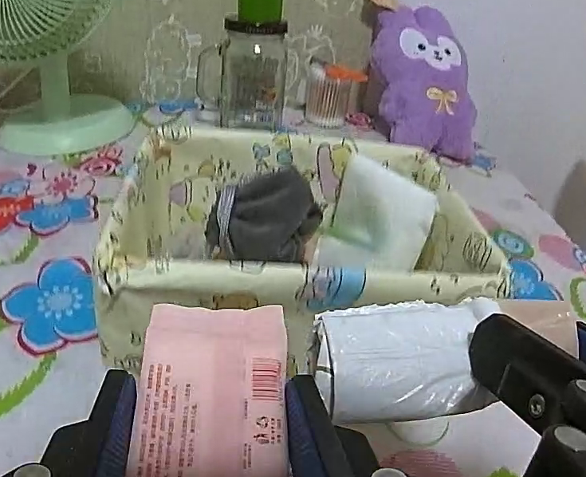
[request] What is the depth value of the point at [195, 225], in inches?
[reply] Approximately 14 in
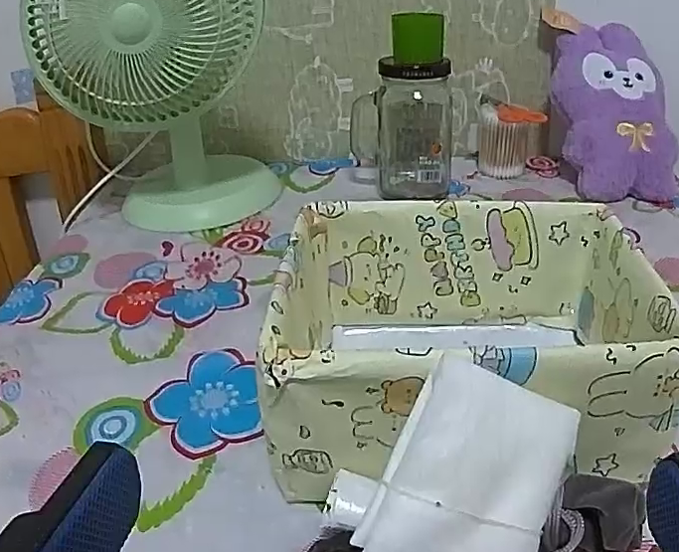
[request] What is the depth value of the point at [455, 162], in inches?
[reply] Approximately 28 in
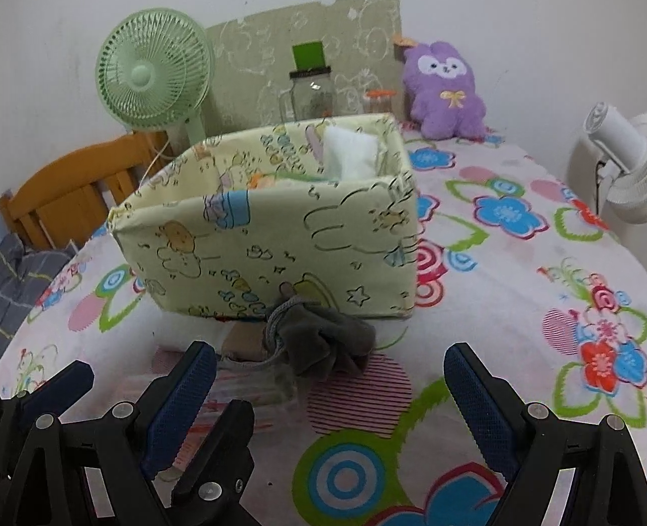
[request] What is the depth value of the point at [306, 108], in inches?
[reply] Approximately 18 in
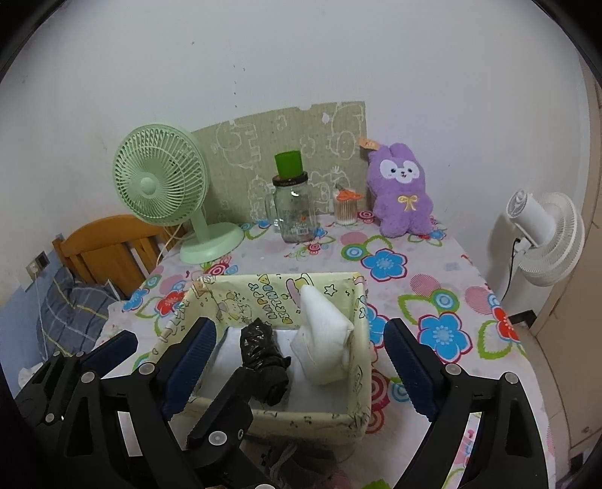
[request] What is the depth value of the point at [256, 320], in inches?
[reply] Approximately 11 in
